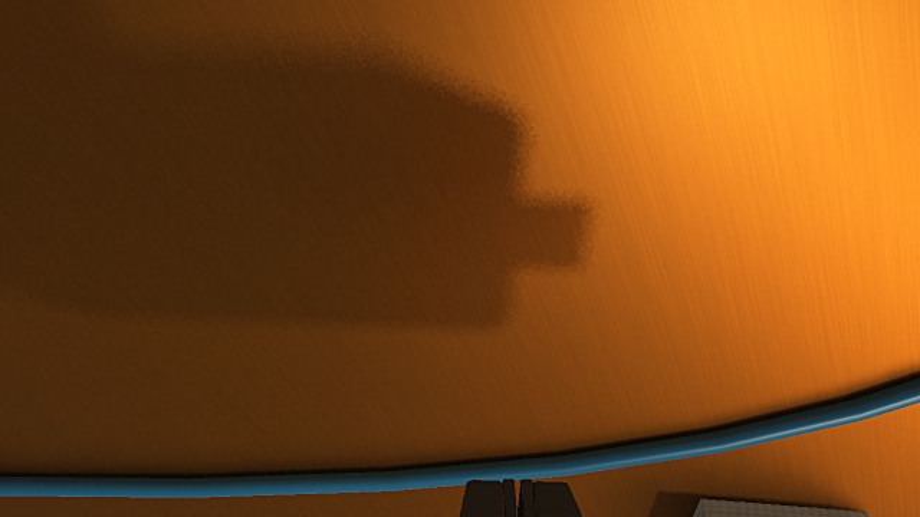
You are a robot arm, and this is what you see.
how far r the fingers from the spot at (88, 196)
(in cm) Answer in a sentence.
The distance separating the spot at (88, 196) from the fingertips is 11.2 cm.
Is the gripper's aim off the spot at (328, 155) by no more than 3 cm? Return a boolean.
False
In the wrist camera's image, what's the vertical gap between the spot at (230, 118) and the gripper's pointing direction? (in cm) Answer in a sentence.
The end-effector-frame vertical offset from the gripper line to the spot at (230, 118) comes out to 4.3 cm up.
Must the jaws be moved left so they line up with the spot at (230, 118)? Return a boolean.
True
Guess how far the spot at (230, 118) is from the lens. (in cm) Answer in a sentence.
From the lens, the spot at (230, 118) is about 13.1 cm away.
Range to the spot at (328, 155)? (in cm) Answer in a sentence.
The spot at (328, 155) is at a depth of 13.5 cm.
